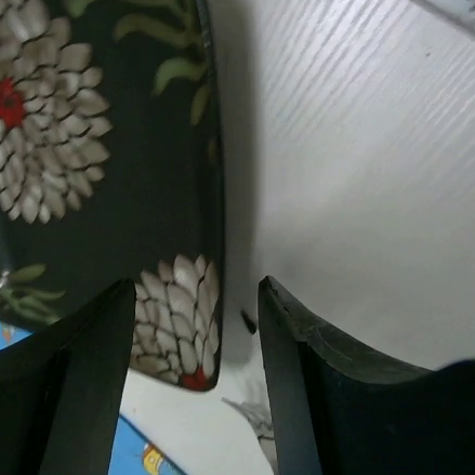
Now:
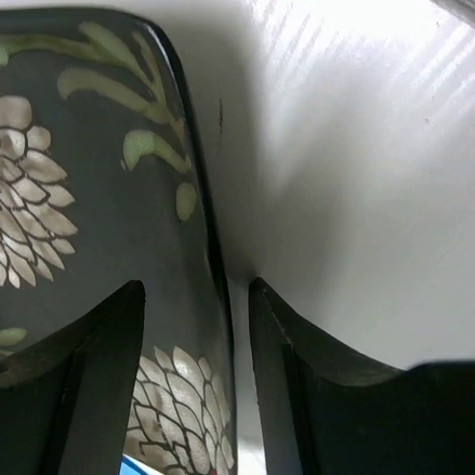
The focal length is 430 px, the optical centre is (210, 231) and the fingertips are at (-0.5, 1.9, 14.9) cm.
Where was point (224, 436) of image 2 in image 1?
[212, 322]
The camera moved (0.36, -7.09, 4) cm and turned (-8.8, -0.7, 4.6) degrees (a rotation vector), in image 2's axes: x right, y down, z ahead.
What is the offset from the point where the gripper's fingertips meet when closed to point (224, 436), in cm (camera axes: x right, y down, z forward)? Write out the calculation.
Match in image 1: (212, 322)
Lens distortion: small
With the camera's turn undone = (212, 322) rotated by (8.8, 0.7, -4.6) degrees = (222, 254)
Disparity in y = 254 - 436 = -182 px
Pixels from centre = 254 - 231 = 23 px
Depth = (focal length * move down - pixels from centre * move ahead) / disparity = (430 * (-7.09) - 23 * 4) / (-182) = (-3048.7 - 92) / (-182) = -3140.7 / (-182) = 17.3 cm
Right of the camera = (x - centre x) * depth / focal length = (224 - 210) * 17.3 / 430 = 0.6 cm
Down from the camera = (y - centre y) * depth / focal length = (436 - 231) * 17.3 / 430 = 8.2 cm
Offset = (right, down, depth) - fingertips = (0.6, 8.2, 17.3) - (-0.5, 1.9, 14.9) = (1.1, 6.3, 2.4) cm
Between the fingers? no
